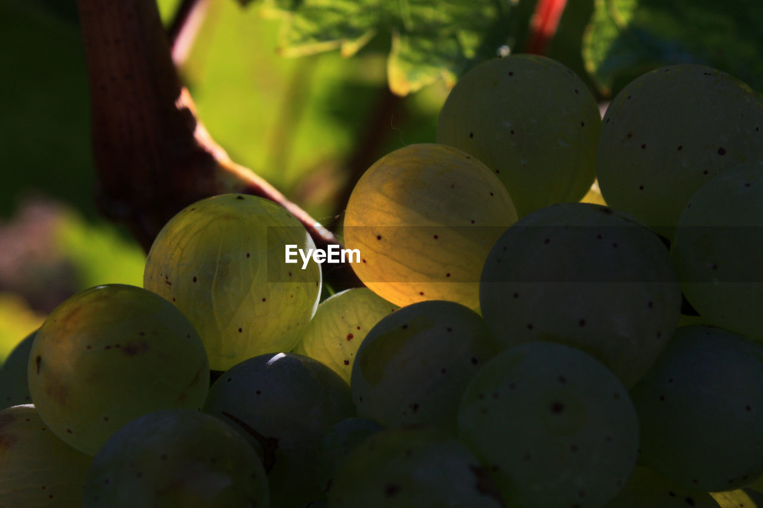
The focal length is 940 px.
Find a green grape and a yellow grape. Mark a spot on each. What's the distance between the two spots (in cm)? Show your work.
Green grape: at (583, 285), depth ≈ 7.2 cm
Yellow grape: at (427, 224), depth ≈ 8.5 cm
Difference across the image ≈ 1.3 cm
Depth difference = 8.5 − 7.2 = 1.3 cm
Distance = √(difference across the image² + depth difference²) = √(1.3² + 1.3²) = 1.8 cm
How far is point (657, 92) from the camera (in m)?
0.086
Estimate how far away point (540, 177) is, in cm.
9.2
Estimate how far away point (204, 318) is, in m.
0.087
